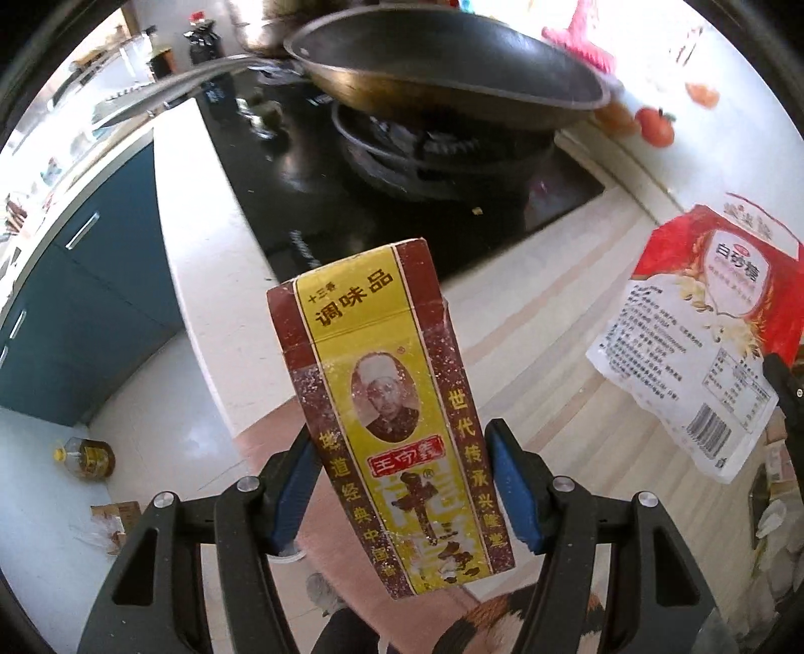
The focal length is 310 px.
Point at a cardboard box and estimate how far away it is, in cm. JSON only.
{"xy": [364, 328], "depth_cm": 9.7}
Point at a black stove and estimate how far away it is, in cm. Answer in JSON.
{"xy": [327, 182], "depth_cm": 28.3}
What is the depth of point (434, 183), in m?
0.27
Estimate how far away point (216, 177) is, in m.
0.29
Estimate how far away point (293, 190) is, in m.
0.28
